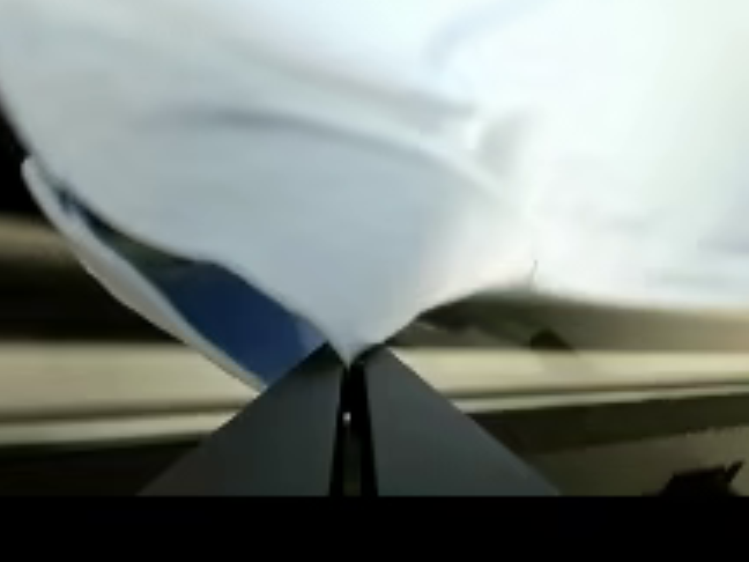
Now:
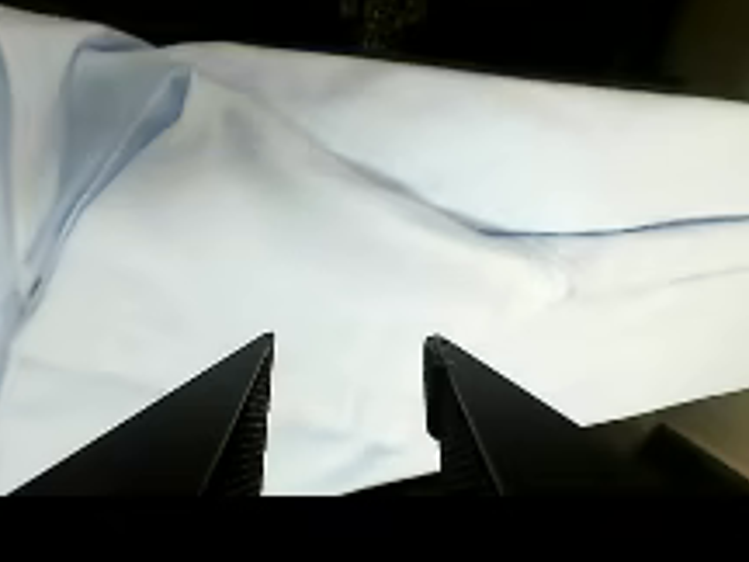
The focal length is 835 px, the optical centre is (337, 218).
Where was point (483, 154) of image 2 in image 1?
out of view
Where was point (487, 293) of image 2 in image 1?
out of view
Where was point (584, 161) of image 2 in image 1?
out of view
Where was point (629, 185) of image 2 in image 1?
out of view
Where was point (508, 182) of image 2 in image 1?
out of view
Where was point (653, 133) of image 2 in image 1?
out of view
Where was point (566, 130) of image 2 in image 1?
out of view
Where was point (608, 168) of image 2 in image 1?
out of view
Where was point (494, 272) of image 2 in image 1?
out of view
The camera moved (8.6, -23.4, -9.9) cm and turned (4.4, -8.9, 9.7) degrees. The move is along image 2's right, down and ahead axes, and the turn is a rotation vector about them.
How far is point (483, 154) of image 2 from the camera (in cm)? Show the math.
In image 1: out of view, so can't triangulate
Estimated depth ≈ 37.2 cm
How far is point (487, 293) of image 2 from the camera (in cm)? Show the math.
In image 1: out of view, so can't triangulate
Estimated depth ≈ 39.2 cm
